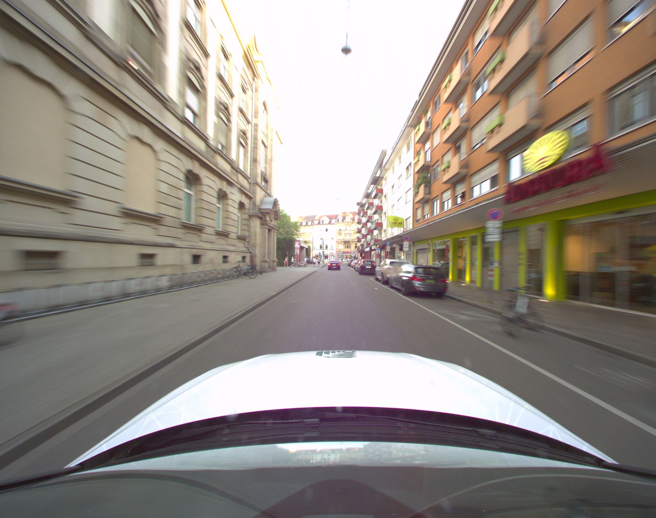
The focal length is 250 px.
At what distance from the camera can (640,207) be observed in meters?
6.62

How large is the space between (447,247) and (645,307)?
12412mm

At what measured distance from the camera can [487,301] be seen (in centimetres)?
887

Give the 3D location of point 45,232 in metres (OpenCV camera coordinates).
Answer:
(-7.23, -0.63, 6.17)

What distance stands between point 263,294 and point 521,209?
9.87m

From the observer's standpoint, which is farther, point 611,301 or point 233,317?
point 611,301

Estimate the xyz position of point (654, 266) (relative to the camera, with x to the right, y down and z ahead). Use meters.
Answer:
(10.98, 0.29, 8.36)

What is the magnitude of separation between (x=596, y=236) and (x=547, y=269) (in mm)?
3514

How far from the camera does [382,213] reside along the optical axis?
4117 cm

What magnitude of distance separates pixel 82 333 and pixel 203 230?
10130 millimetres

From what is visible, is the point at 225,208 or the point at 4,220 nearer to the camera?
the point at 4,220

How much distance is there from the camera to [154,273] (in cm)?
977

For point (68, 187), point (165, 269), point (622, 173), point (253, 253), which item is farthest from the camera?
point (253, 253)

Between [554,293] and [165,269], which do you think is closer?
[554,293]

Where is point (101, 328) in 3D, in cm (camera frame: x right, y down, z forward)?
(-453, 138, 482)

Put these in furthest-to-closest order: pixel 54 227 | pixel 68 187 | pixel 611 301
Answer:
pixel 611 301, pixel 68 187, pixel 54 227

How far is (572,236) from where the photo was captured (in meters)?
10.3

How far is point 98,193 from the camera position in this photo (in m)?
7.68

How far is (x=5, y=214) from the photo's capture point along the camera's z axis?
5.59 meters

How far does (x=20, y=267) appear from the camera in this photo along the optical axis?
5597 mm

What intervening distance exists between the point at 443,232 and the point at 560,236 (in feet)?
26.3

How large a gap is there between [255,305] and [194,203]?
8999mm

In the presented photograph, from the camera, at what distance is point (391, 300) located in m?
9.51
